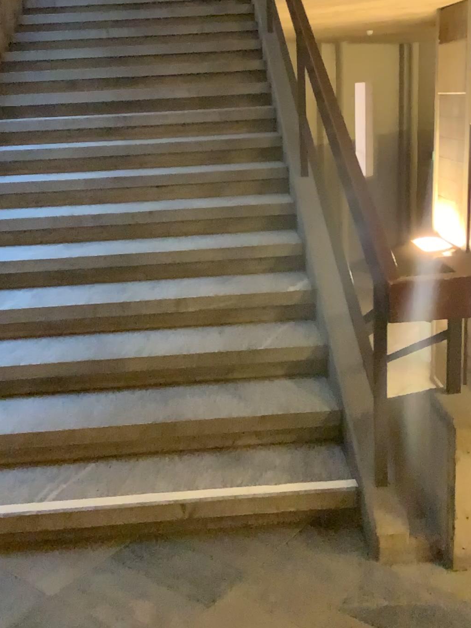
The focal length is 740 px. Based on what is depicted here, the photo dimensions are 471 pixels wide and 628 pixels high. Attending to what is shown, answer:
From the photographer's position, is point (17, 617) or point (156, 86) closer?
point (17, 617)

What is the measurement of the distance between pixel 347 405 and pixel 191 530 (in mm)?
708

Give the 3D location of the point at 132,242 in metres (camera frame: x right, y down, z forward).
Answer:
(-0.53, -0.36, 3.76)

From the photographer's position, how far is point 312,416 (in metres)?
2.91

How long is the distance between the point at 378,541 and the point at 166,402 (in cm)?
101

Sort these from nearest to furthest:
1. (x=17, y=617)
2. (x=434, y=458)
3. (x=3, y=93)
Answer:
(x=17, y=617), (x=434, y=458), (x=3, y=93)

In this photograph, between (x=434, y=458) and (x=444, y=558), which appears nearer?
(x=444, y=558)

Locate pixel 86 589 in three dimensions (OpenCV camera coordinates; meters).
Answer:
(-0.46, 0.86, 2.34)

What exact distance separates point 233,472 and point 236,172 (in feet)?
6.92

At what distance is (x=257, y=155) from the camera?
4441 millimetres

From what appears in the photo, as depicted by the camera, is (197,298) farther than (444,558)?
Yes

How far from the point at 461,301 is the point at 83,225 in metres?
2.31

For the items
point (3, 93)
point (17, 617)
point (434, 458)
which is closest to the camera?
point (17, 617)

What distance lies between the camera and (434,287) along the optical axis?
210 centimetres

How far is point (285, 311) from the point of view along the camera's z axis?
3408 millimetres

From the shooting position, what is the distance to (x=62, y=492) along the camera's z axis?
2641mm

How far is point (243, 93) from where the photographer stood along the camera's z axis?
4.84 meters

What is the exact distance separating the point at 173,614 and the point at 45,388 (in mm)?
1214

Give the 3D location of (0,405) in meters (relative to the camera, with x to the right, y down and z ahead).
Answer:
(-0.97, 0.38, 3.06)

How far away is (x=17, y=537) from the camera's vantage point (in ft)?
8.49

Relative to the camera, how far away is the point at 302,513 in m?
2.61

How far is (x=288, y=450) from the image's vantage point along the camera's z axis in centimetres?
286

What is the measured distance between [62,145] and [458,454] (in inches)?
122
